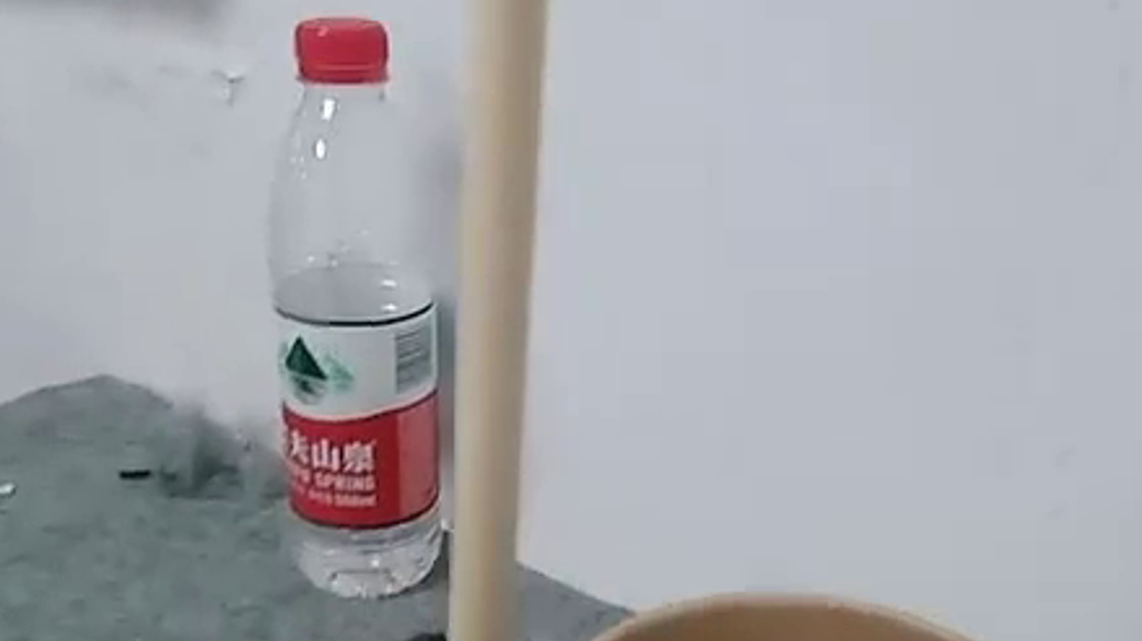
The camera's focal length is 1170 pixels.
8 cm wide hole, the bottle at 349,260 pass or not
Yes.

